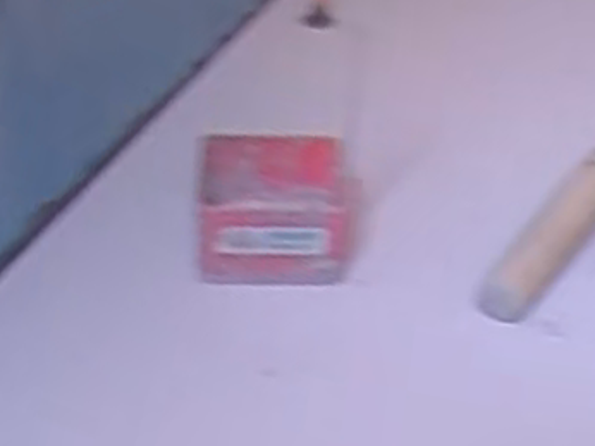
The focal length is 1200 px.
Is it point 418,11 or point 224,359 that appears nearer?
point 224,359

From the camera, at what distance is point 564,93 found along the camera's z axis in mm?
1200

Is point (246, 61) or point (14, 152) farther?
point (246, 61)

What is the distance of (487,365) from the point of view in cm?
73.6

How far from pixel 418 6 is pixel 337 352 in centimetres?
55.0

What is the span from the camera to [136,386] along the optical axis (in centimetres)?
72.1

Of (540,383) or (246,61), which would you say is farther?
(246,61)

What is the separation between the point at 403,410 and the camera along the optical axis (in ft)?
2.385

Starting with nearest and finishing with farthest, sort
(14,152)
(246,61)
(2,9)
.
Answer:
1. (2,9)
2. (14,152)
3. (246,61)

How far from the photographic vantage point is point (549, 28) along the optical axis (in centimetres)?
122.3

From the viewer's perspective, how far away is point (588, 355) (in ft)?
2.429

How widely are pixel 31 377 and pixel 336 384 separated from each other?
7.21 inches

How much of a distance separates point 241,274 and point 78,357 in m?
0.118

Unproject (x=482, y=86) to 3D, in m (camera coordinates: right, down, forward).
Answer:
(0.181, -0.133, 1.183)

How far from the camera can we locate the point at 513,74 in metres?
1.189

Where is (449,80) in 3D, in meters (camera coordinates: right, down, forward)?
(0.148, -0.139, 1.173)

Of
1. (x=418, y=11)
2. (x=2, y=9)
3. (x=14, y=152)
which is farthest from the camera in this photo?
(x=418, y=11)

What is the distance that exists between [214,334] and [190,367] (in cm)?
2.6

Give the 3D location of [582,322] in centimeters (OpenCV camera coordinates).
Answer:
(17.7, 6.2, 75.6)

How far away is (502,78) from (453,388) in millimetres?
529

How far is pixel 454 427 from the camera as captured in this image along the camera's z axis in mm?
726

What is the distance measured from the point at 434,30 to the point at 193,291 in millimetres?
534

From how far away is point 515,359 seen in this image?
0.739m
